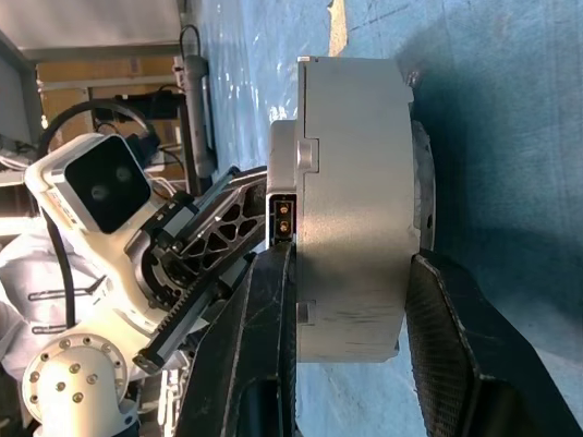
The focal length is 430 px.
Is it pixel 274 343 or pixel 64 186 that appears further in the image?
pixel 64 186

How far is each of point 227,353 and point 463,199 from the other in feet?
0.253

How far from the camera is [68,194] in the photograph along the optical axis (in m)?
0.195

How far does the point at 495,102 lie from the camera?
0.097 m

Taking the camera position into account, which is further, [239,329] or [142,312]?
[142,312]

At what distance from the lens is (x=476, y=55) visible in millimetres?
100

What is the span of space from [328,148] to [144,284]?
146 millimetres

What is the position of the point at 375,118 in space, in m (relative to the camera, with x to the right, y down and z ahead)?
(0.019, -0.022, 0.095)

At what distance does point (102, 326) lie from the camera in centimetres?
24.7

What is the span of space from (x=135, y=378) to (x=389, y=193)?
0.242m

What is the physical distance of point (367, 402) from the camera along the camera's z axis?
0.197 m

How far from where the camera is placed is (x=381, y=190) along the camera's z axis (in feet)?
0.293

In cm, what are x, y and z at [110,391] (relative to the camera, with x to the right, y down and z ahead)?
(-11.0, 10.6, 26.1)

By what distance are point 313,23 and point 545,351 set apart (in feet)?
0.574

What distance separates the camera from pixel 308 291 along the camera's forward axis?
0.312 feet

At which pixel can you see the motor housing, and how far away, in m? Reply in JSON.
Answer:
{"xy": [351, 211], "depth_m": 0.089}

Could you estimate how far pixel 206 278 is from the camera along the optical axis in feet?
0.643

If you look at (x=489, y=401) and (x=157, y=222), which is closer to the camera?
(x=489, y=401)
